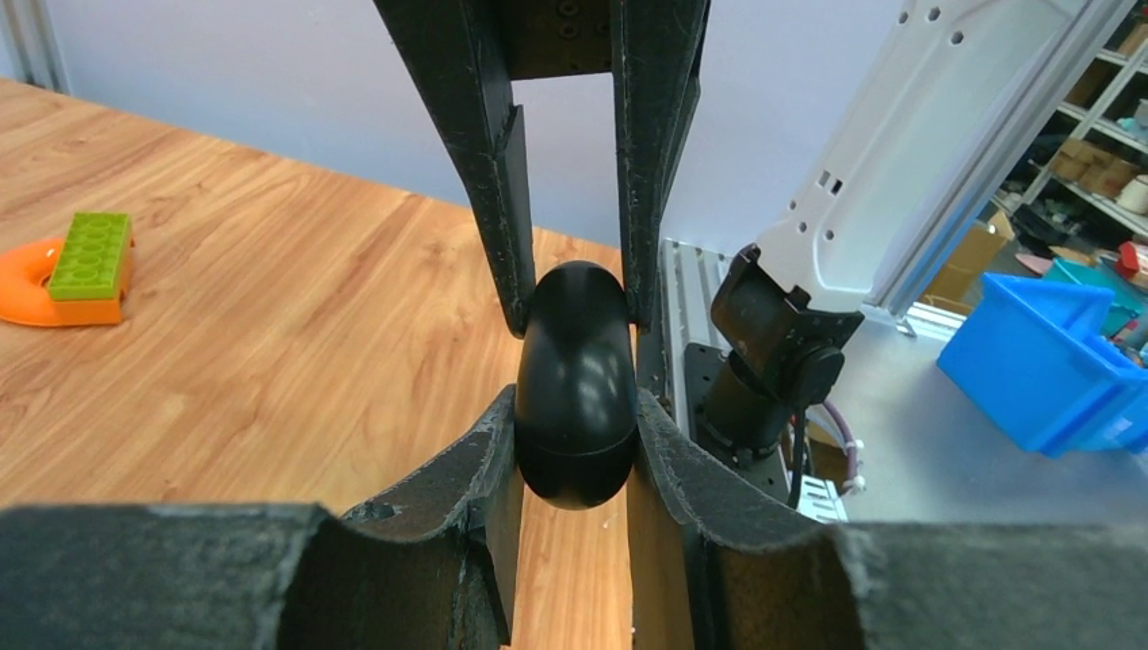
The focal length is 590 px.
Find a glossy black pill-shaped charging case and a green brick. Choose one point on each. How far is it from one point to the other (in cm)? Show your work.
Glossy black pill-shaped charging case: at (574, 393), depth: about 10.7 cm
Green brick: at (83, 264), depth: about 38.2 cm
Difference across the image: about 33.4 cm
Depth difference = 38.2 - 10.7 = 27.5 cm
Total distance = sqrt(difference across the image^2 + depth difference^2) = sqrt(33.4^2 + 27.5^2) = 43.3 cm
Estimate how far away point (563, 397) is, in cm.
10.7
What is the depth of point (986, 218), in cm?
175.6
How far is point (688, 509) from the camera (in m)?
0.076
